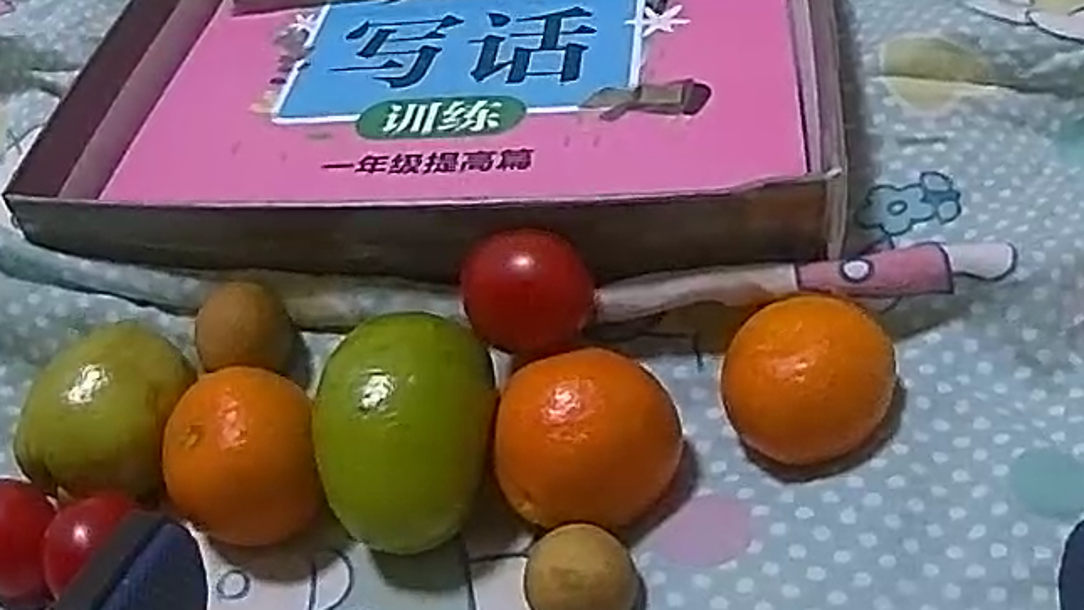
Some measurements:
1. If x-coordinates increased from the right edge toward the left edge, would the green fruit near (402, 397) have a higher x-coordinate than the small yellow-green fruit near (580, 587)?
Yes
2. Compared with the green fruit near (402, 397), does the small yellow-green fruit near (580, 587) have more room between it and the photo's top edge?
Yes
